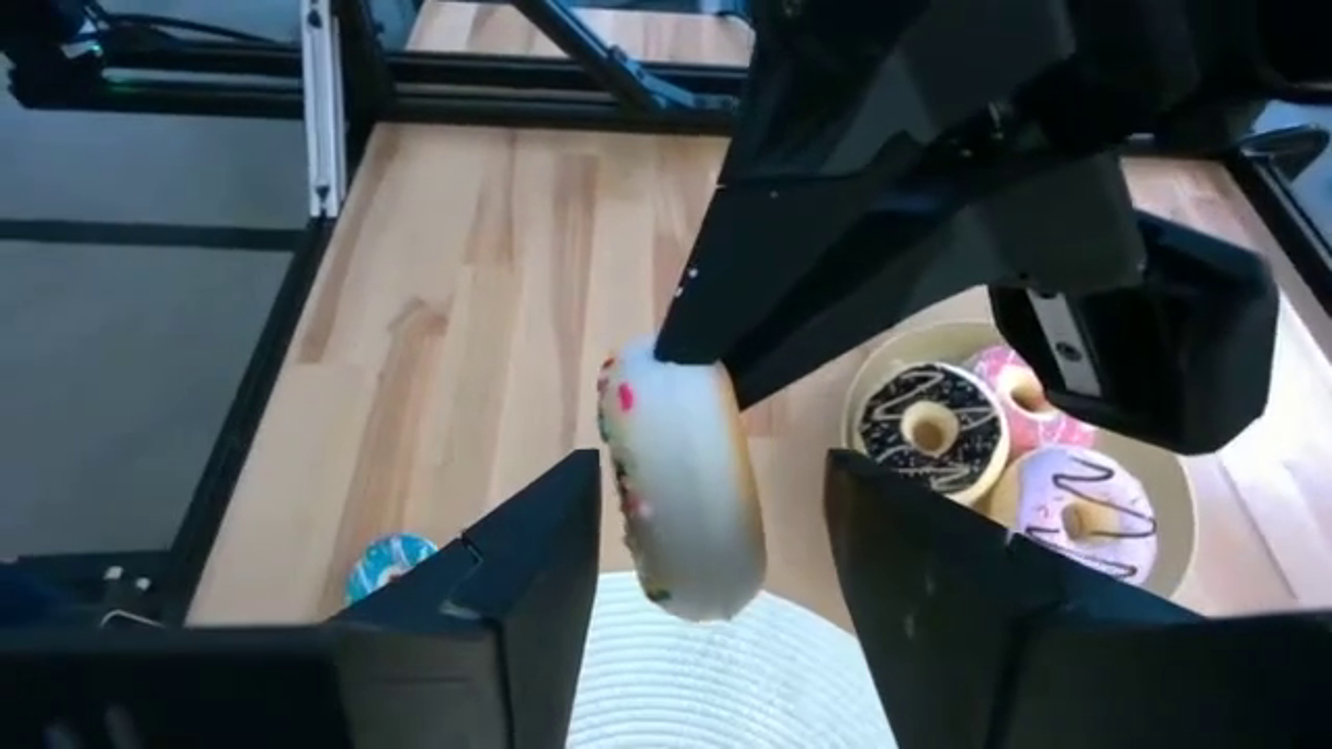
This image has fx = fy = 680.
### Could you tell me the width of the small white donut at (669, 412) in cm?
2 cm.

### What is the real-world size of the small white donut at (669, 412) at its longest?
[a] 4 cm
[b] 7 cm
a

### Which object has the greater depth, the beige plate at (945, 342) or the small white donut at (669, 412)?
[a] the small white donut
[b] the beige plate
b

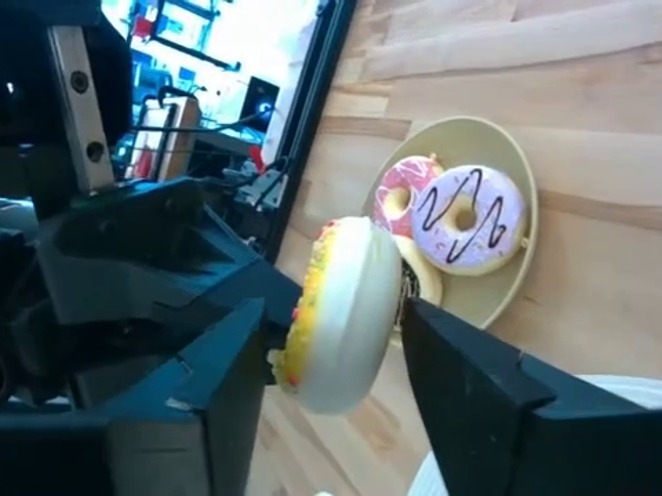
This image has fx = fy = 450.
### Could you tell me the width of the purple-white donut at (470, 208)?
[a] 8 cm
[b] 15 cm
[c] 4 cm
a

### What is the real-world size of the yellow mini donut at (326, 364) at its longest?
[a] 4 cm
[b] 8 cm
a

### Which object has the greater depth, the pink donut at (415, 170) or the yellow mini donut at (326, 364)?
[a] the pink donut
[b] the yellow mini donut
a

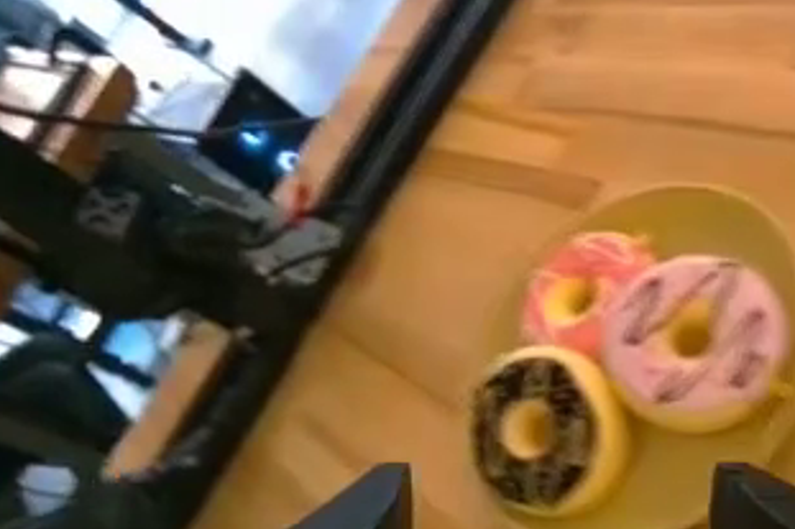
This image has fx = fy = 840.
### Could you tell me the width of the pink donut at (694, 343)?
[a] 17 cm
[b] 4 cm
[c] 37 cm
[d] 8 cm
d

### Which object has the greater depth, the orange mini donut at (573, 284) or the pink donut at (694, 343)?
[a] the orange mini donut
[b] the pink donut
a

